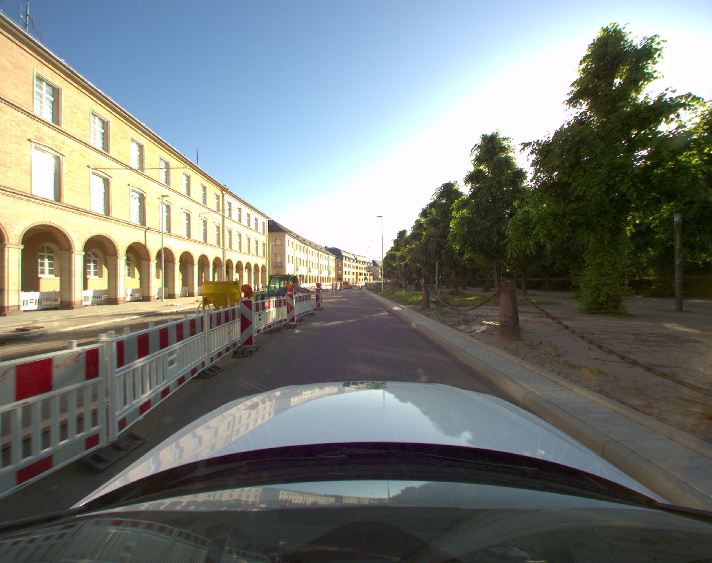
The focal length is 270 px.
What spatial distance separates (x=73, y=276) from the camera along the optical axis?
15650mm

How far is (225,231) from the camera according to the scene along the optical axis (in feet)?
115

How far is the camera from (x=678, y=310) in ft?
34.1

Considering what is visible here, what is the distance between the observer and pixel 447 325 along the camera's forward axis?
25.8 ft

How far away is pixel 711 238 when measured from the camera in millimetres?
11683

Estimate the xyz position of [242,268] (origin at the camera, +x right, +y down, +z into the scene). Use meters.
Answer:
(-17.77, -1.61, 40.14)

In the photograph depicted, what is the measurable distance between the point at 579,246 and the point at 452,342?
16405 mm

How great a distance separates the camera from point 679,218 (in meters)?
11.4

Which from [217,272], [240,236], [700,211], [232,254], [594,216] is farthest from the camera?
[240,236]

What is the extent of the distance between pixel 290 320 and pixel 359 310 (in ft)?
17.0

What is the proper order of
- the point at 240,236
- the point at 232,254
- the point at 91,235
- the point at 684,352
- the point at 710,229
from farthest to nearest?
the point at 240,236
the point at 232,254
the point at 91,235
the point at 710,229
the point at 684,352

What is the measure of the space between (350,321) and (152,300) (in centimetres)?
2046

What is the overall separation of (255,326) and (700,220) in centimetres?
1792

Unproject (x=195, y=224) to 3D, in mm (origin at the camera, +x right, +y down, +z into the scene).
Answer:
(-17611, -5835, 28306)

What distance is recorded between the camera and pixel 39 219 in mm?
13933

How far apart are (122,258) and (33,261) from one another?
4.06 m

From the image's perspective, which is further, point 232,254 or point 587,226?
point 232,254

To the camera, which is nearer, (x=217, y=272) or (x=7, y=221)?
(x=7, y=221)

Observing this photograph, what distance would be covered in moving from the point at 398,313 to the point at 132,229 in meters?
21.2

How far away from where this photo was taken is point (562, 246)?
58.5 feet

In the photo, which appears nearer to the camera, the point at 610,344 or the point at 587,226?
the point at 610,344

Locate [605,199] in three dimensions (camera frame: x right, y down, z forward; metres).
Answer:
(8.24, -2.68, 8.96)

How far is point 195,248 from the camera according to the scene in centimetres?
2825
